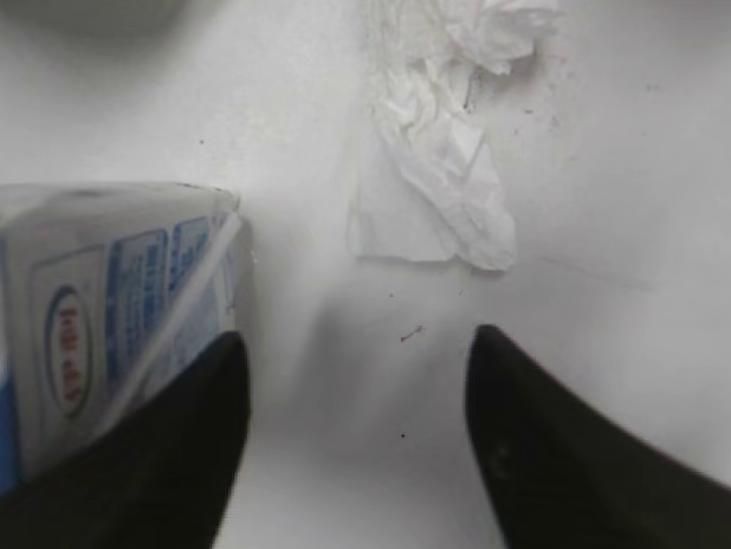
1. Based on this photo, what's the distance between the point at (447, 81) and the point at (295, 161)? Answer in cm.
My estimate is 4.9 cm.
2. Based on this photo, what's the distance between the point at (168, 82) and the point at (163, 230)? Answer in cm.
Close to 7.1 cm.
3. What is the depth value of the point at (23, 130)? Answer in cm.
That's 17.0 cm.
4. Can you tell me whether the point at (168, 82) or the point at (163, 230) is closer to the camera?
That would be the point at (163, 230).
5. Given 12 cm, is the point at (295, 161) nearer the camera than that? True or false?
false
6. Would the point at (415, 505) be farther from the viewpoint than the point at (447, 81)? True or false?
true
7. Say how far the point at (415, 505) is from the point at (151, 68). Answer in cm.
Around 15.5 cm.
